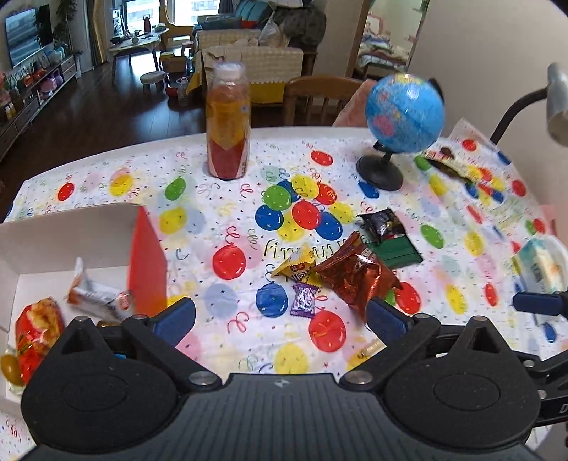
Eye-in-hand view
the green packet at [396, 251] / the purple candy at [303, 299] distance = 15.9 centimeters.
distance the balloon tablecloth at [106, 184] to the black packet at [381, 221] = 46.0 centimeters.
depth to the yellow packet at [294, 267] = 31.1 centimeters.
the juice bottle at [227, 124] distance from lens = 34.3 centimeters.
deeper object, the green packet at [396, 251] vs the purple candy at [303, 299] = The green packet.
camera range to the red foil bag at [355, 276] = 30.2 centimeters.
